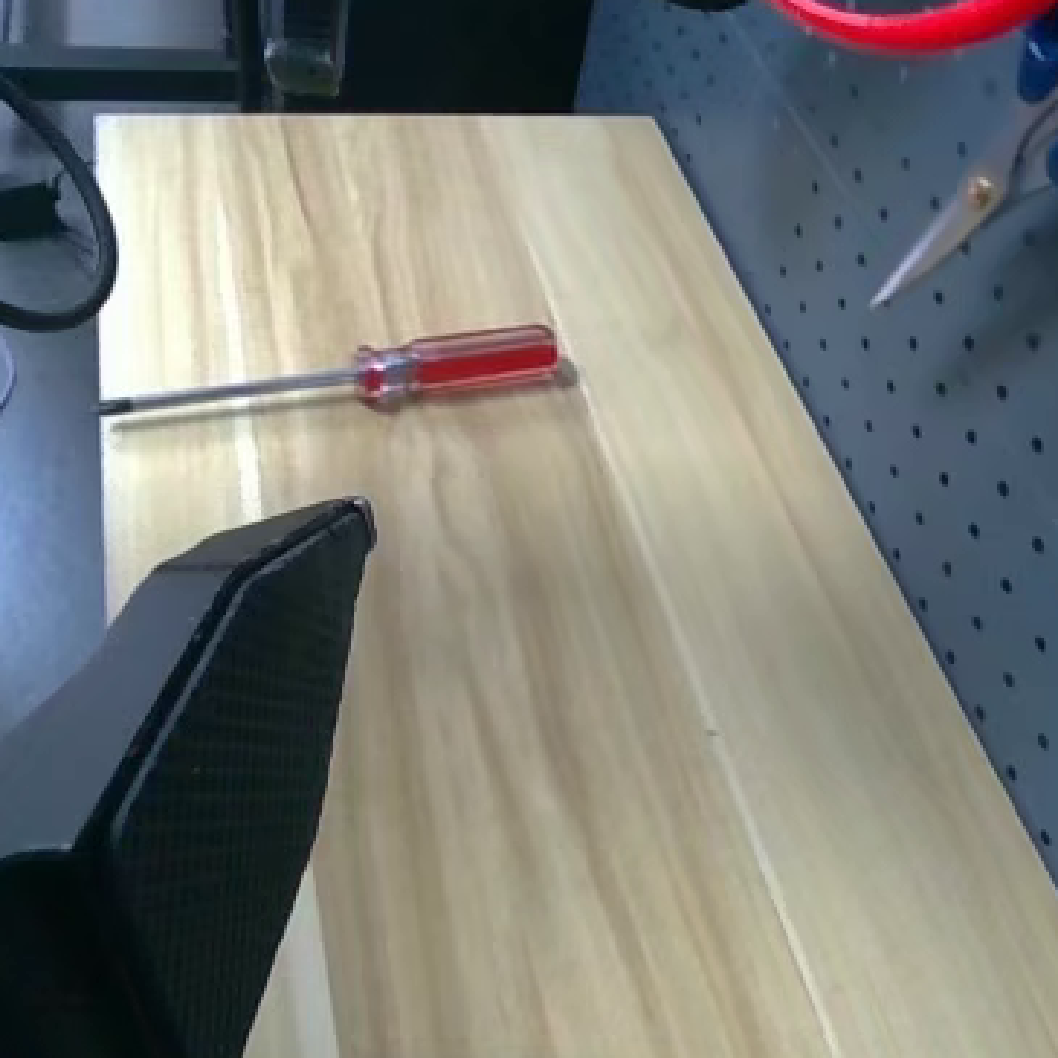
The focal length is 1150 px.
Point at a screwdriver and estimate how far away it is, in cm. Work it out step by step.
Pixel: (476, 360)
Opposite edges: (99, 410), (556, 350)
Apparent size = √((556 - 99)² + (410 - 350)²) = 461 px
Actual size ≈ 17.6 cm
Depth = focal length × actual size / apparent size = 1150 × 17.6 / 461 = 43.9 cm
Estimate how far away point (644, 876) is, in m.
0.354
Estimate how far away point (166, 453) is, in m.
0.418
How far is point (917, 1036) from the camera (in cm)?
33.8
